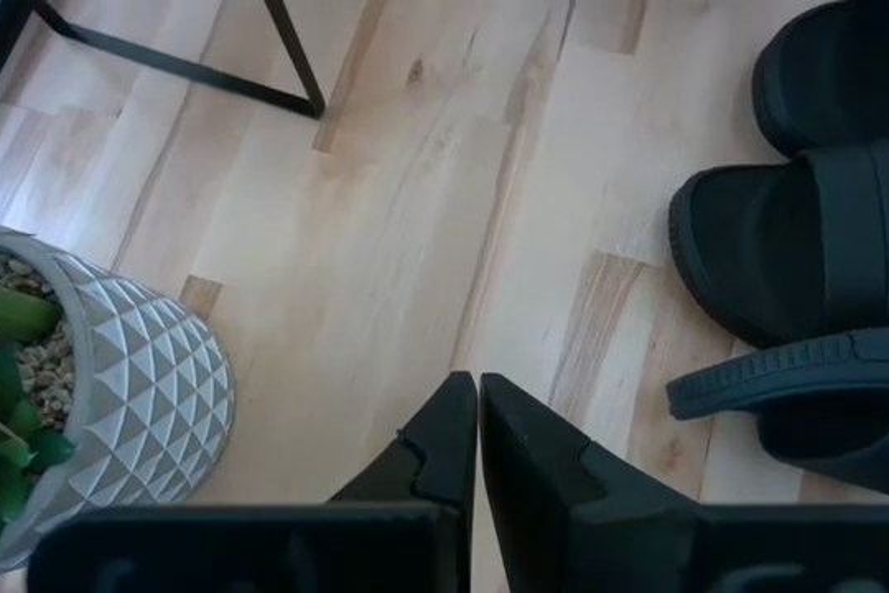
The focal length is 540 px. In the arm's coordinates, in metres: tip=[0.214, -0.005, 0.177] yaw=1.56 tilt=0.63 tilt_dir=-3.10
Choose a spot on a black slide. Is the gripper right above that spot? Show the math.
Black slide: at (848, 74)
Where the gripper would land: (461, 434)
Offset right in the picture ≈ 0.207 m
Offset up in the picture ≈ 0.182 m
Picture right, in the arm's axes = (cos(yaw), sin(yaw)) = (cos(1.56), sin(1.56)) = (0.011, 1.000)
Picture up, in the arm's axes = (-sin(yaw), cos(yaw)) = (-1.000, 0.011)
Move = offset right × picture right + offset up × picture up = 0.207 × (0.011, 1.000) + 0.182 × (-1.000, 0.011) = (-0.180, 0.209) m
Goal = tip + move = (0.214, -0.005) + (-0.180, 0.209) = (0.034, 0.204) m
Length of the move = √((-0.180)² + 0.209²) = 0.276 m
Lined up (within 0.02 m)? 0.276 ≥ 0.02, so no
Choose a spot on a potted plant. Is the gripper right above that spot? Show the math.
Potted plant: at (66, 378)
Where the gripper would land: (461, 434)
Offset right in the picture ≈ -0.139 m
Offset up in the picture ≈ 0.014 m
Picture right, in the arm's axes = (cos(yaw), sin(yaw)) = (cos(1.56), sin(1.56)) = (0.011, 1.000)
Picture up, in the arm's axes = (-sin(yaw), cos(yaw)) = (-1.000, 0.011)
Move = offset right × picture right + offset up × picture up = -0.139 × (0.011, 1.000) + 0.014 × (-1.000, 0.011) = (-0.016, -0.139) m
Goal = tip + move = (0.214, -0.005) + (-0.016, -0.139) = (0.198, -0.144) m
Length of the move = √((-0.016)² + (-0.139)²) = 0.140 m
Lined up (within 0.02 m)? 0.140 ≥ 0.02, so no
